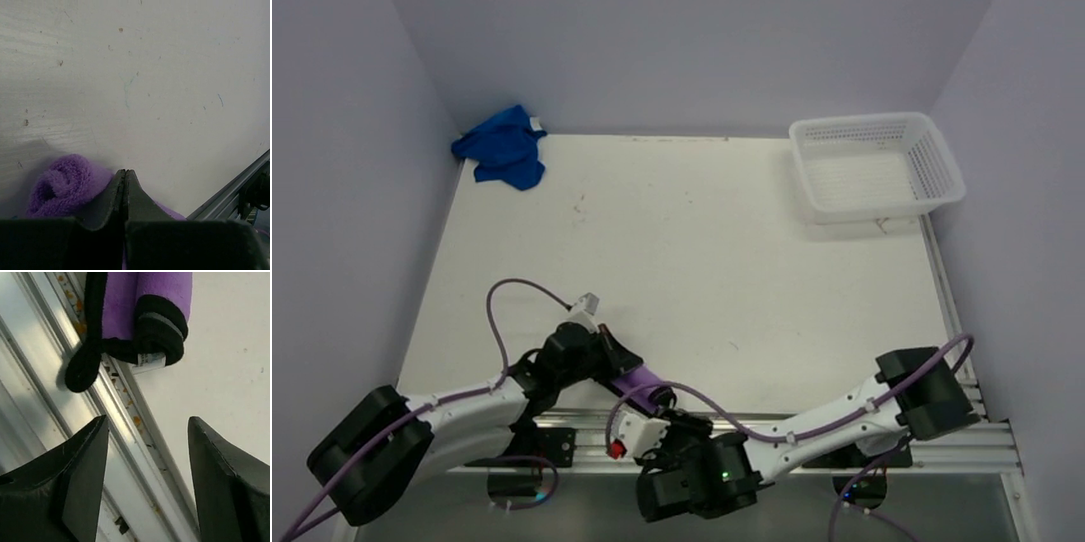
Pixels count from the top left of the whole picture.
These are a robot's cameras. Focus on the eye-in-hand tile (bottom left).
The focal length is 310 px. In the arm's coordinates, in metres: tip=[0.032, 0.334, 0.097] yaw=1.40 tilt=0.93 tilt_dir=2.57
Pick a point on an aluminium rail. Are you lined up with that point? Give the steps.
Aluminium rail: at (10, 327)
Spot straight below the gripper: (93, 407)
Offset right in the image ~ -0.055 m
Offset up in the image ~ 0.053 m
Image right, in the arm's axes = (cos(yaw), sin(yaw)) = (cos(1.40), sin(1.40)) = (0.170, 0.985)
Image up, in the arm's axes = (-sin(yaw), cos(yaw)) = (-0.985, 0.170)
Move = offset right * image right + offset up * image up = -0.055 * (0.170, 0.985) + 0.053 * (-0.985, 0.170) = (-0.062, -0.045) m
Goal = tip + move = (0.032, 0.334) + (-0.062, -0.045) = (-0.030, 0.289) m
Distance to move = sqrt((-0.062)**2 + (-0.045)**2) = 0.077 m
Lined up (within 0.02 m)? 0.077 >= 0.02, so no
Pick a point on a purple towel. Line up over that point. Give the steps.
Purple towel: at (152, 272)
Spot straight below the gripper: (93, 407)
Offset right in the image ~ 0.025 m
Offset up in the image ~ 0.090 m
Image right, in the arm's axes = (cos(yaw), sin(yaw)) = (cos(1.40), sin(1.40)) = (0.170, 0.985)
Image up, in the arm's axes = (-sin(yaw), cos(yaw)) = (-0.985, 0.170)
Move = offset right * image right + offset up * image up = 0.025 * (0.170, 0.985) + 0.090 * (-0.985, 0.170) = (-0.084, 0.040) m
Goal = tip + move = (0.032, 0.334) + (-0.084, 0.040) = (-0.052, 0.374) m
Distance to move = sqrt((-0.084)**2 + 0.040**2) = 0.093 m
Lined up already (within 0.02 m)? 0.093 >= 0.02, so no
